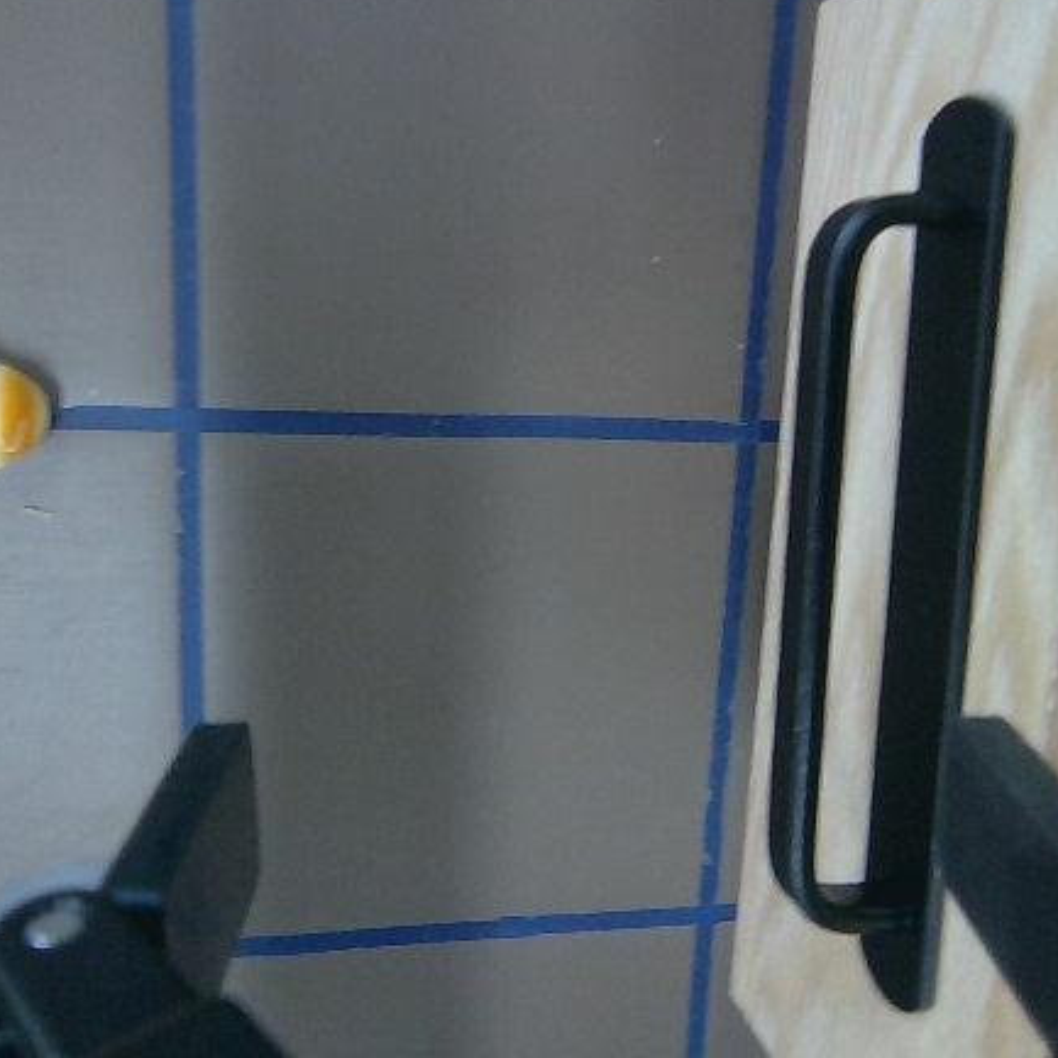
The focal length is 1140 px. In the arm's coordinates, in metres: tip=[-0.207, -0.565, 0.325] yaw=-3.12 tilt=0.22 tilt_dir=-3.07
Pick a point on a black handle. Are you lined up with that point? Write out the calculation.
Black handle: pixel (968, 142)
Going straight down, the gripper lands at: (390, 414)
Offset right in the picture ≈ 0.135 m
Offset up in the picture ≈ 0.092 m
Picture right, in the arm's axes = (cos(yaw), sin(yaw)) = (cos(-3.12), sin(-3.12)) = (-1.000, -0.022)
Picture up, in the arm's axes = (-sin(yaw), cos(yaw)) = (0.022, -1.000)
Move = offset right · picture right + offset up · picture up = 0.135 · (-1.000, -0.022) + 0.092 · (0.022, -1.000) = (-0.133, -0.095) m
New position = tip + move = (-0.207, -0.565) + (-0.133, -0.095) = (-0.340, -0.660) m
Distance to move = √((-0.133)² + (-0.095)²) = 0.163 m
Lined up (within 0.02 m)? 0.163 ≥ 0.02, so no
